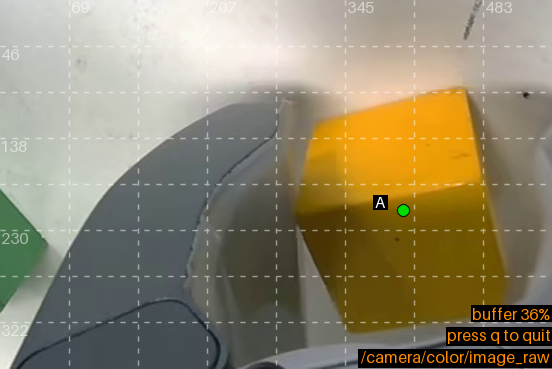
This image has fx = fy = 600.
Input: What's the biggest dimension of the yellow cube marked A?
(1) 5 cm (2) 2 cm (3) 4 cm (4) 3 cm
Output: 1
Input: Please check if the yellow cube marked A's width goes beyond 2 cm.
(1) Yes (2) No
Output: 1
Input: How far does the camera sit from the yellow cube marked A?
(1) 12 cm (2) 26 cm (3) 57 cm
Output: 1
